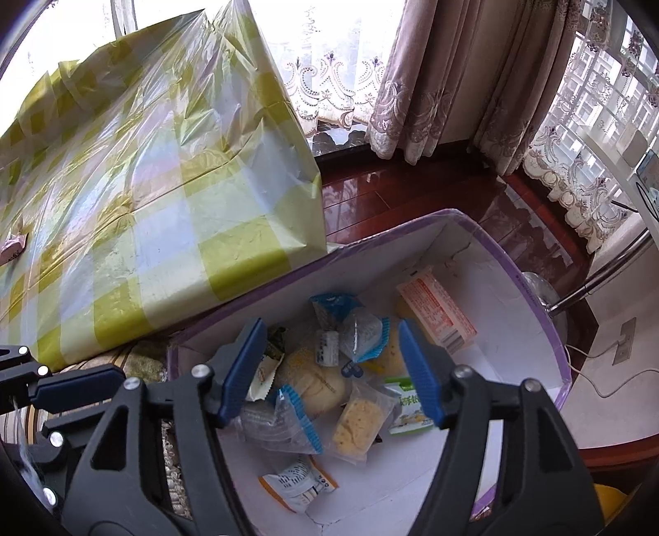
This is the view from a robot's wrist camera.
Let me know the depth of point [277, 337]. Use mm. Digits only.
242

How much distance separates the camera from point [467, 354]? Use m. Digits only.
0.271

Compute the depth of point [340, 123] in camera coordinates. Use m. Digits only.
1.029

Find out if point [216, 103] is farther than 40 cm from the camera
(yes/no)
no

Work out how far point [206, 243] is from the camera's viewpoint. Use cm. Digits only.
17.0

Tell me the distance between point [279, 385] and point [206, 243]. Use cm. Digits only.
13.6

